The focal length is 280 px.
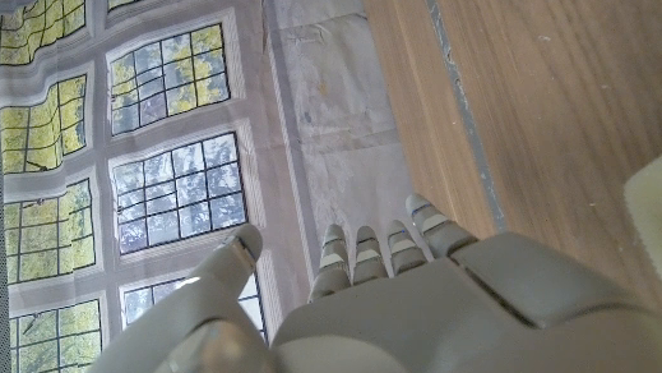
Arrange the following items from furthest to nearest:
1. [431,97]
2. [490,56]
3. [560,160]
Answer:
[431,97] > [490,56] > [560,160]

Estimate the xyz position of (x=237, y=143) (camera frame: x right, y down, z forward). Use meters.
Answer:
(-0.177, -0.073, 0.541)

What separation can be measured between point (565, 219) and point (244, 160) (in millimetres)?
476

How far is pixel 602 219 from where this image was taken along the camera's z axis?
143 mm

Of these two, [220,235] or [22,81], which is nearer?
[220,235]

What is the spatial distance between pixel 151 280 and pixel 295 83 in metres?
0.436

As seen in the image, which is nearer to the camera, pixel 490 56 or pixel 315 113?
pixel 490 56

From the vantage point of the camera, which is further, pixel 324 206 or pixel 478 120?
pixel 324 206

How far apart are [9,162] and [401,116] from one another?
0.865m

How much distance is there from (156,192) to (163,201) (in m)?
0.025

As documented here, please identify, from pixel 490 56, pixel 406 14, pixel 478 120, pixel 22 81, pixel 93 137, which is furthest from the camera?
pixel 22 81

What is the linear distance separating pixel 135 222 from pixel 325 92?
17.11 inches

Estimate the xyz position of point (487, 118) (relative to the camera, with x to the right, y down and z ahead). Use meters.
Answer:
(0.121, -0.048, 0.227)

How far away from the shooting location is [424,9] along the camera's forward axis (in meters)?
0.304

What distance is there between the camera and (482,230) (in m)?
0.276

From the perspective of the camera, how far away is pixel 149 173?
21.85 inches

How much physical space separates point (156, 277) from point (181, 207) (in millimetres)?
128

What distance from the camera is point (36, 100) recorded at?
0.688m

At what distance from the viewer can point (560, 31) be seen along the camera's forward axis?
0.484 feet

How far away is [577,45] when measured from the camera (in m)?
0.140

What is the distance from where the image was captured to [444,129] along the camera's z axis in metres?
0.317

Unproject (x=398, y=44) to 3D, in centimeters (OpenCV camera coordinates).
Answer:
(9.4, -18.1, 41.5)

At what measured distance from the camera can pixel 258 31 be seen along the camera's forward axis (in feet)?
1.940
